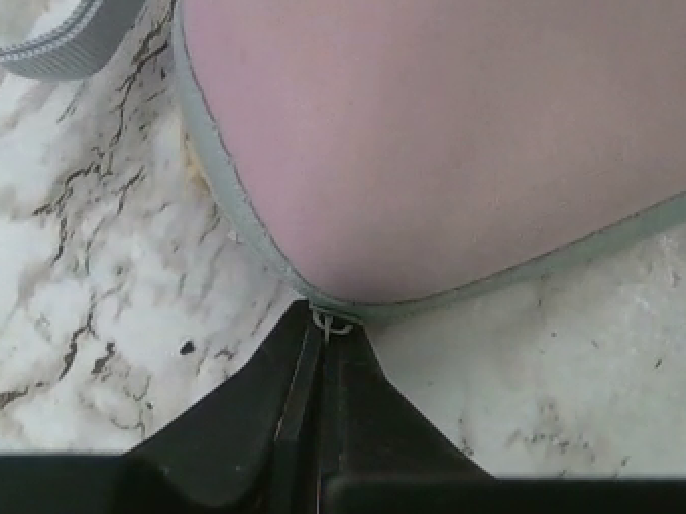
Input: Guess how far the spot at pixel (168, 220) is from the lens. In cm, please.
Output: It's 16.1 centimetres away.
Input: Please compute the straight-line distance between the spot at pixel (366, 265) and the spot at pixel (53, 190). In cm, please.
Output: Around 8.2 centimetres, point to point.
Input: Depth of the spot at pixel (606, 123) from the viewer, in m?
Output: It's about 0.110 metres away.
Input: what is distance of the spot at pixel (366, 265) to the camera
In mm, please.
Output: 112 millimetres.
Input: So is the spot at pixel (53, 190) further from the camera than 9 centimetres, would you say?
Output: yes
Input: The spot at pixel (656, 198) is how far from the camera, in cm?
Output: Close to 11.6 centimetres.
